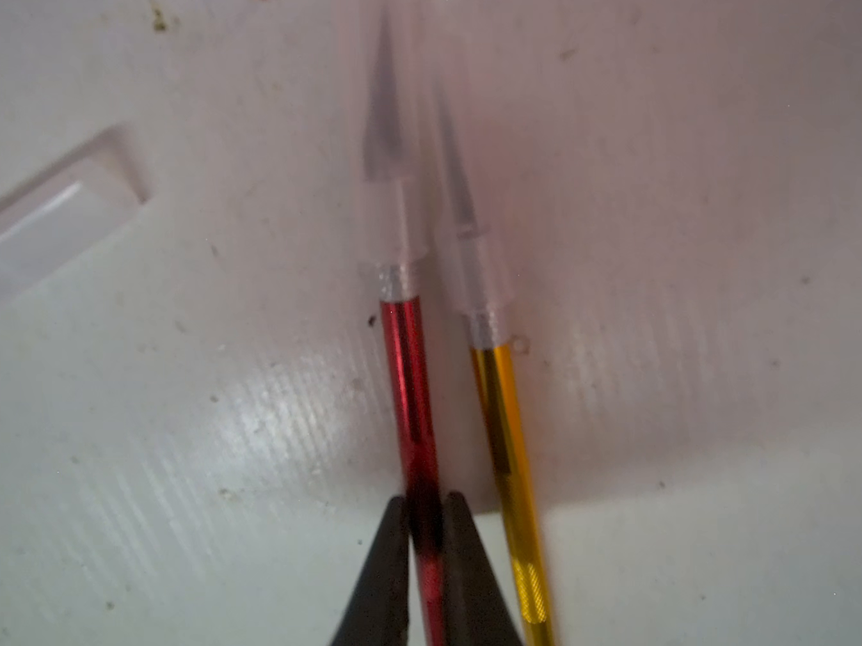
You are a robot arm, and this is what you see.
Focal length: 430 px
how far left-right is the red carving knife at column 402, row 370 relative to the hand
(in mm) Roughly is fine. Probably 6 mm to the left.
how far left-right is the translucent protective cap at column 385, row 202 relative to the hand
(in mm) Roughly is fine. Probably 9 mm to the left.
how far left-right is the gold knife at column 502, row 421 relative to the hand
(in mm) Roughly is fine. Probably 13 mm to the right.
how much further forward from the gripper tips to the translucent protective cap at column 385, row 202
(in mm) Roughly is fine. About 14 mm.
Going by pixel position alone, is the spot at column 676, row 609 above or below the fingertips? The spot at column 676, row 609 appears below the fingertips in the image.
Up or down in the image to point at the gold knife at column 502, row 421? Head up to aim at the gold knife at column 502, row 421.
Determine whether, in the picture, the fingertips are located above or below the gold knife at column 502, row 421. The fingertips appear below the gold knife at column 502, row 421 in the picture.
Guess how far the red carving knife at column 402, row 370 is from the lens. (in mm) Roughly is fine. Its depth is about 84 mm.
